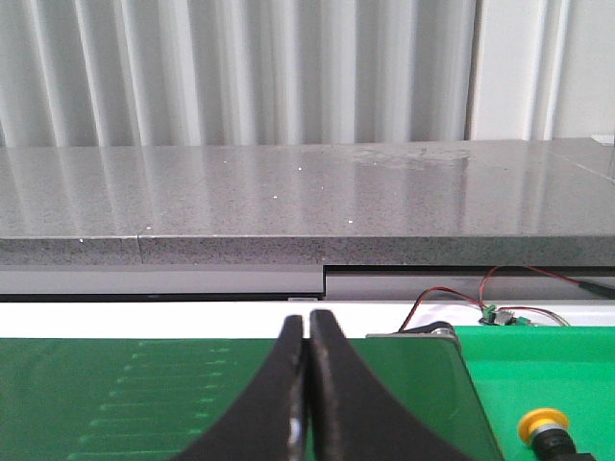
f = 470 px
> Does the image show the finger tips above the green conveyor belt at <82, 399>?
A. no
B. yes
B.
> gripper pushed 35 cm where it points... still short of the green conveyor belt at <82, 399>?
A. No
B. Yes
A.
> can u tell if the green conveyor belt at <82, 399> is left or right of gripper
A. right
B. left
B.
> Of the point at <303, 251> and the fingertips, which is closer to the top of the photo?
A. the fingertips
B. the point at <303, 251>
B.
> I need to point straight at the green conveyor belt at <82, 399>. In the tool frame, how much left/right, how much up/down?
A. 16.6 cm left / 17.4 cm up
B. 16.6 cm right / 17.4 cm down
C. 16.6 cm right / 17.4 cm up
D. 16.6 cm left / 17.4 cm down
D.
